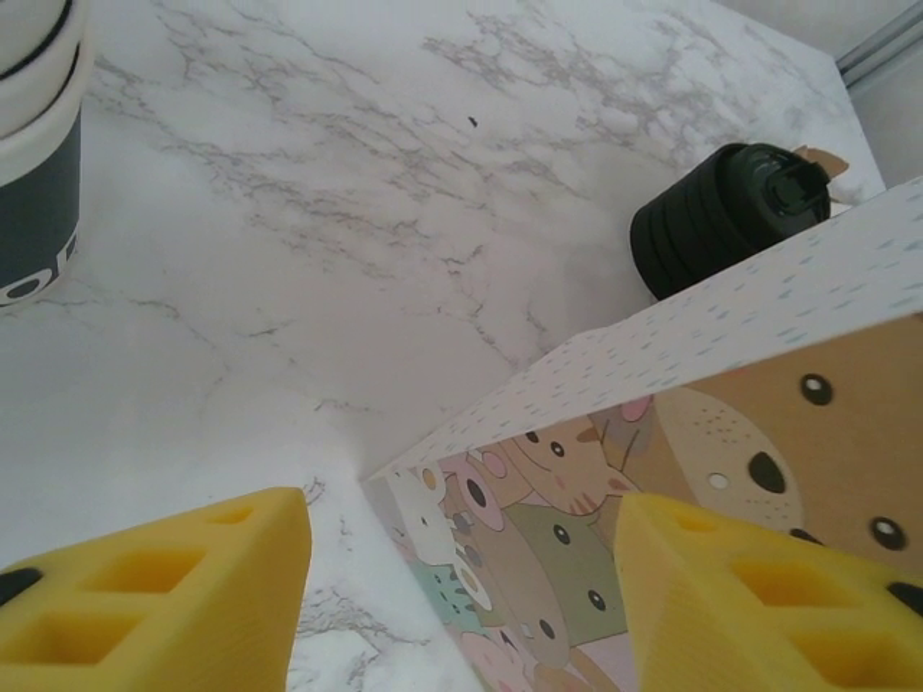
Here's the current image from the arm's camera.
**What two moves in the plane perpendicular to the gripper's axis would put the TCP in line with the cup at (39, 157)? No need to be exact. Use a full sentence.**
The in-plane displacement from the gripper axis to the cup at (39, 157) amounts to 10 cm to the left and 5 cm up.

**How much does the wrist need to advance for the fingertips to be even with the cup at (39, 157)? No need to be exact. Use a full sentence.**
Projected onto the approach axis, the distance from the fingertips to the cup at (39, 157) comes to 7 cm.

